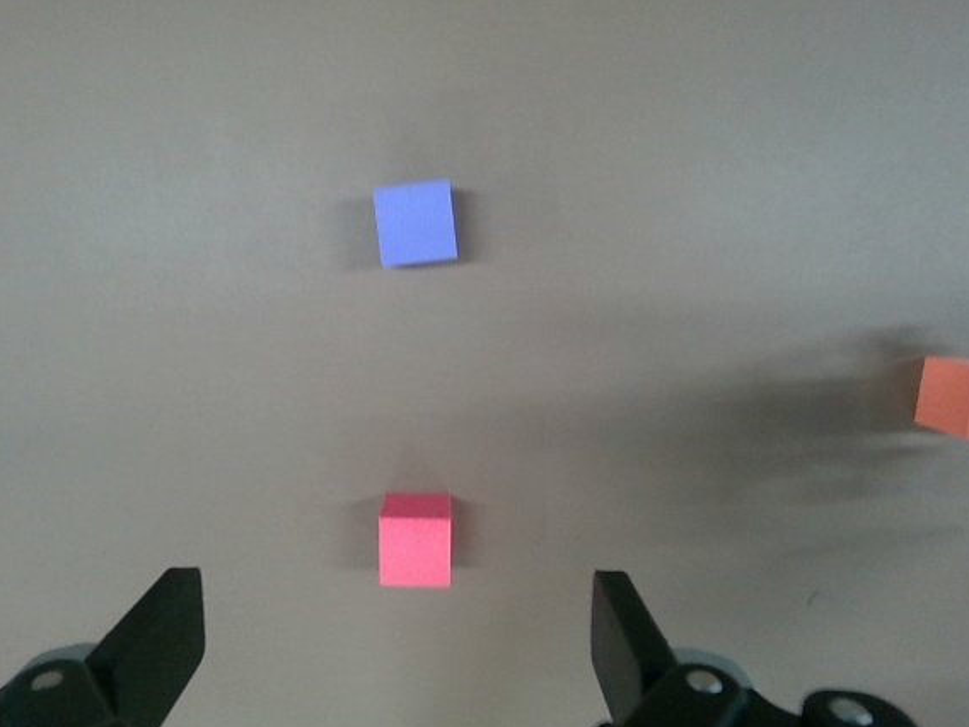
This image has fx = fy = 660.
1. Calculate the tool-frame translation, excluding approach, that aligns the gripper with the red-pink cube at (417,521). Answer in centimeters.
You'd move 0.8 centimeters to the left and 10.8 centimeters down.
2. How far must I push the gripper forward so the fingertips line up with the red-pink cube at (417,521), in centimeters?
Something like 38.2 centimeters.
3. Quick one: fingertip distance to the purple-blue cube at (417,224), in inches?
Around 15.4 inches to the purple-blue cube at (417,224).
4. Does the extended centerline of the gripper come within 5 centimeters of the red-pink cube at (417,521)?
No.
